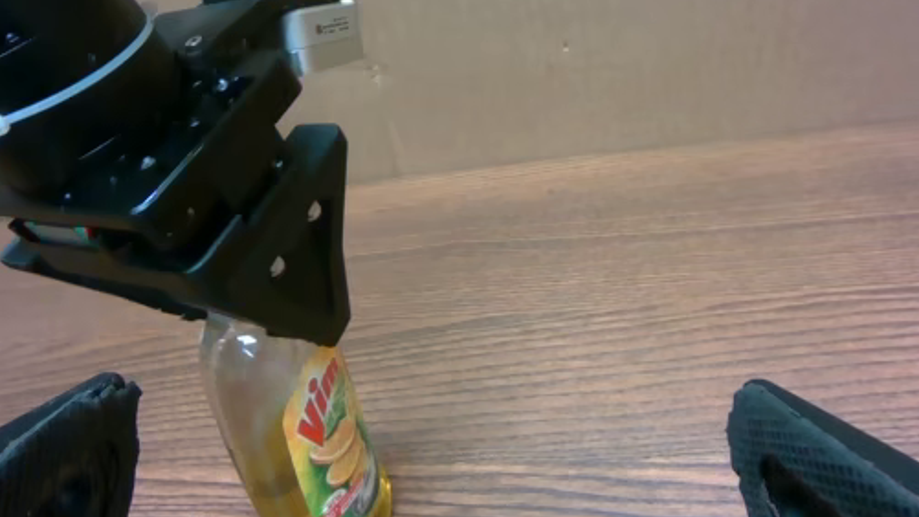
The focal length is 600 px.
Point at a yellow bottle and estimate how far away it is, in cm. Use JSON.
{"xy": [277, 384], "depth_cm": 20.9}
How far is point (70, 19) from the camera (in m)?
0.137
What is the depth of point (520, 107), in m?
0.607
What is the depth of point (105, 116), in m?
0.146
